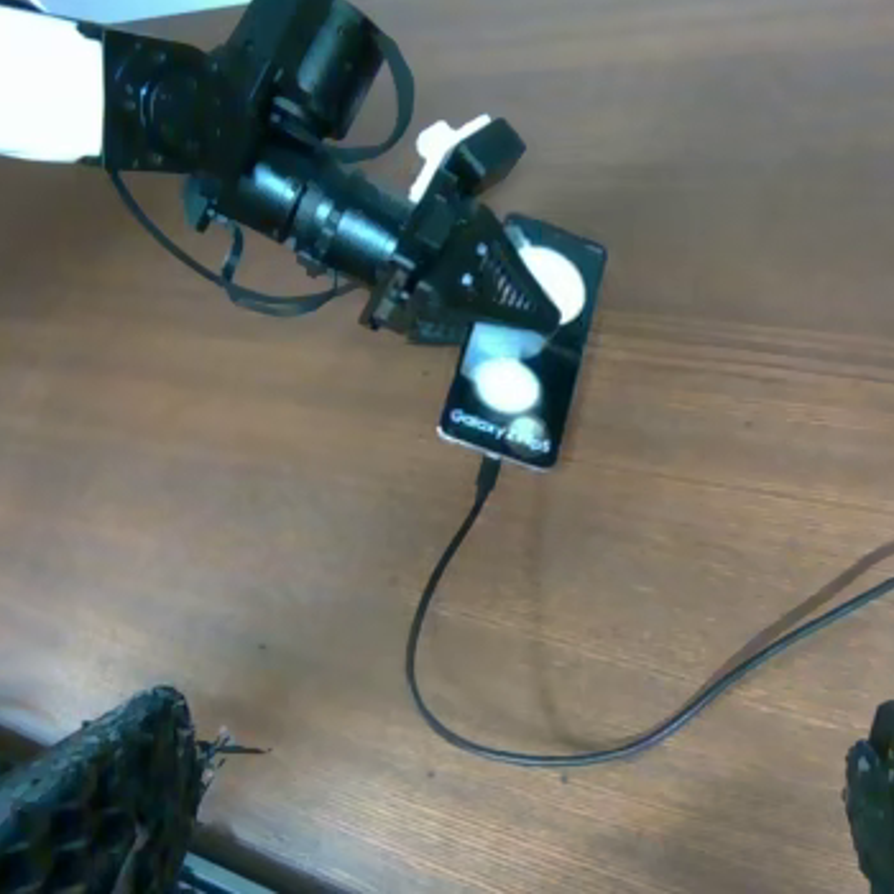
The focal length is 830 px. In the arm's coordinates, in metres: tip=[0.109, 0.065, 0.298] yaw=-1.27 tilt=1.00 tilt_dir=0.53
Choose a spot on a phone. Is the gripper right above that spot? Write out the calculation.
Phone: pixel (504, 417)
Spot straight below the gripper: (778, 869)
Gap right in the picture ~ -0.125 m
Gap up in the picture ~ 0.239 m
Picture right, in the arm's axes = (cos(yaw), sin(yaw)) = (cos(-1.27), sin(-1.27)) = (0.296, -0.955)
Picture up, in the arm's axes = (-sin(yaw), cos(yaw)) = (0.955, 0.296)
Move = gap right * picture right + gap up * picture up = -0.125 * (0.296, -0.955) + 0.239 * (0.955, 0.296) = (0.191, 0.190) m
Target = tip + move = (0.109, 0.065) + (0.191, 0.190) = (0.300, 0.255) m
Distance to move = sqrt(0.191**2 + 0.190**2) = 0.269 m
Lined up (within 0.02 m)? 0.269 >= 0.02, so no
